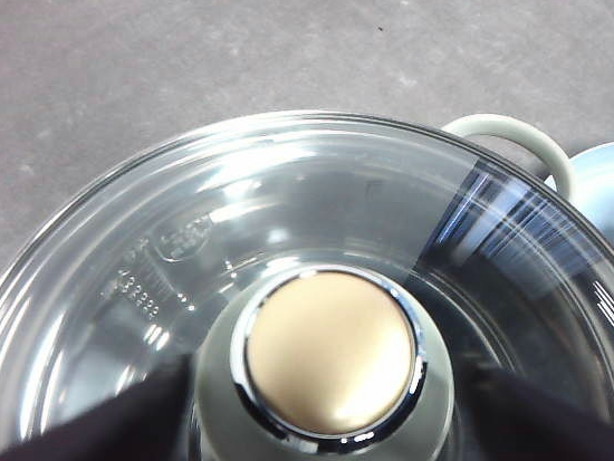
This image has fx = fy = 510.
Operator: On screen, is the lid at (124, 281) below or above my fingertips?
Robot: Above.
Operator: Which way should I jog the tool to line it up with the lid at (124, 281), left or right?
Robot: Left.
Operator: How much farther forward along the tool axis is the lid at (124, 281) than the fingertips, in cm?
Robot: 7.2 cm.
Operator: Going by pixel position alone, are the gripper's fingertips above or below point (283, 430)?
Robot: Above.
